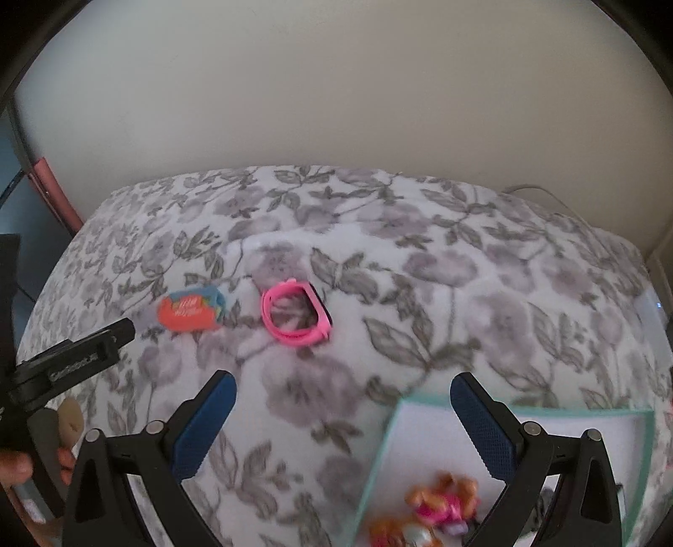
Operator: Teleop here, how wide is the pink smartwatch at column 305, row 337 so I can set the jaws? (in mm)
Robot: 49
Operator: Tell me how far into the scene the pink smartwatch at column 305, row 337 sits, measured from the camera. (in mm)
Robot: 190
